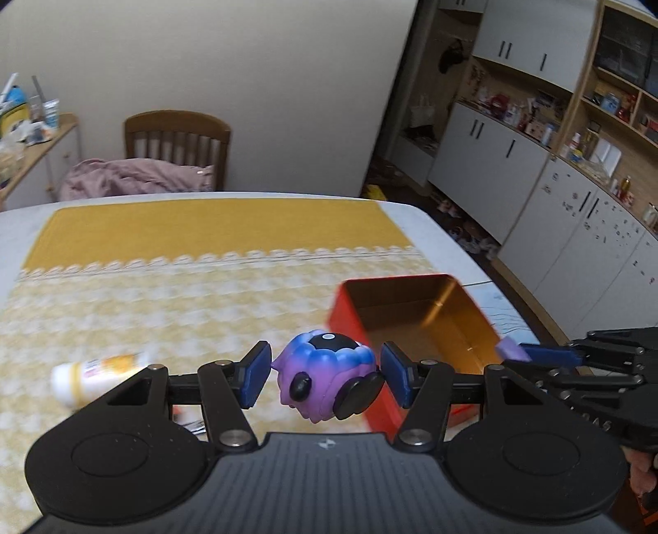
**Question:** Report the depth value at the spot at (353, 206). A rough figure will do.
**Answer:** 62 cm.

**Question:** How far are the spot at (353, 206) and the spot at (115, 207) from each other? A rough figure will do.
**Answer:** 47 cm.

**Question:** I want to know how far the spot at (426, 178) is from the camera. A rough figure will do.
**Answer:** 265 cm.

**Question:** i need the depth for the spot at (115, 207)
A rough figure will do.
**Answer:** 45 cm.

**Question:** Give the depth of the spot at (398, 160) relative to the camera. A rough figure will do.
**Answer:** 296 cm.

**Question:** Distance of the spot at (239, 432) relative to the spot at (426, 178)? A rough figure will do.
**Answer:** 291 cm.

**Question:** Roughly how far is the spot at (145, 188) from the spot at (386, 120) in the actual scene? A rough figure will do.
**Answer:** 275 cm.

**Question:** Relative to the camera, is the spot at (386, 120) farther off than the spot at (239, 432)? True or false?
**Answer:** True.

